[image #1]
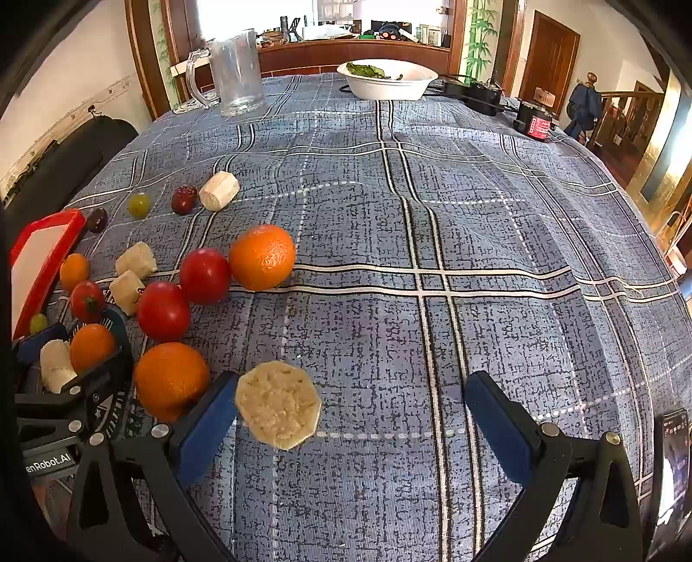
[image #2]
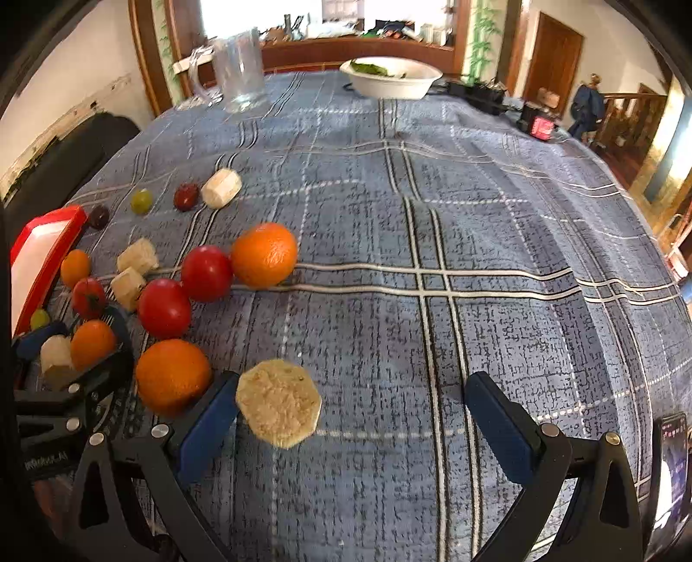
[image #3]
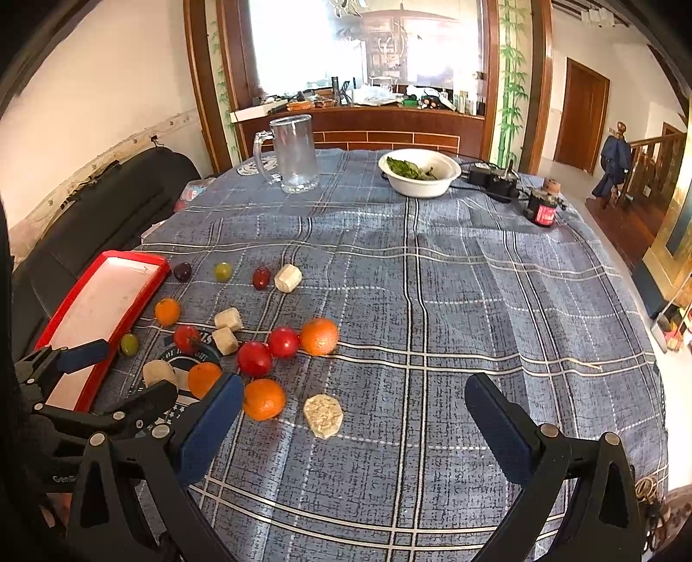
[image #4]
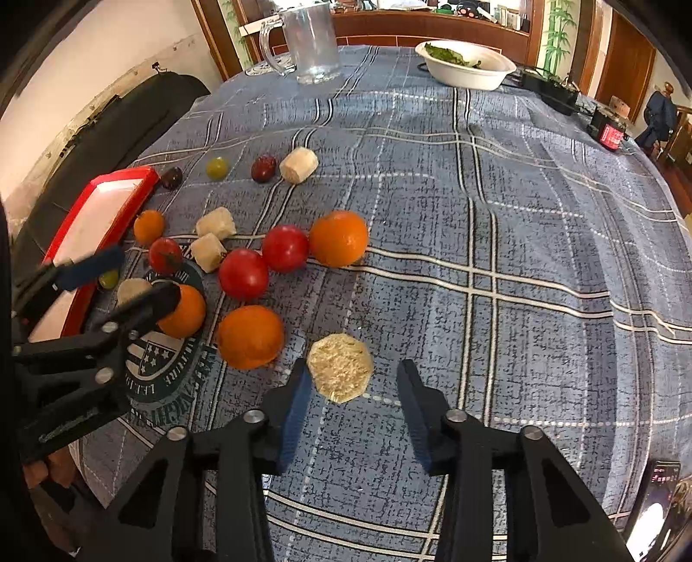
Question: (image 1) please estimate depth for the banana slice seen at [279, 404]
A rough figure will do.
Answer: About 76 mm from the camera.

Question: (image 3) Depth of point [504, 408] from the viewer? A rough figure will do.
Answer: Close to 75 mm.

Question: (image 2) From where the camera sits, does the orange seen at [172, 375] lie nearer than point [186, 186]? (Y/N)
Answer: Y

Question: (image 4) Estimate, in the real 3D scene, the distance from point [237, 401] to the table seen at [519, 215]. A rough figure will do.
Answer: Somewhere around 228 mm.

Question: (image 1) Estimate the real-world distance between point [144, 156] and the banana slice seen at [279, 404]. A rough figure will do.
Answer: Looks like 362 mm.

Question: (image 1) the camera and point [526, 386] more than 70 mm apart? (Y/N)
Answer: Y

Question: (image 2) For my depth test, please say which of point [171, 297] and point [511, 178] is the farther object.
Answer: Point [511, 178] is farther.

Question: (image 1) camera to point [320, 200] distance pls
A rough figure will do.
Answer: It's 179 mm away.

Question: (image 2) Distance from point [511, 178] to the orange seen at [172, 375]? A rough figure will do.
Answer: Close to 289 mm.

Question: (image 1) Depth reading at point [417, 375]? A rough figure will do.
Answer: Estimated at 114 mm.

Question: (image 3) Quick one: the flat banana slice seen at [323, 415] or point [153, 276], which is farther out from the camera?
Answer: Point [153, 276] is the farther one.

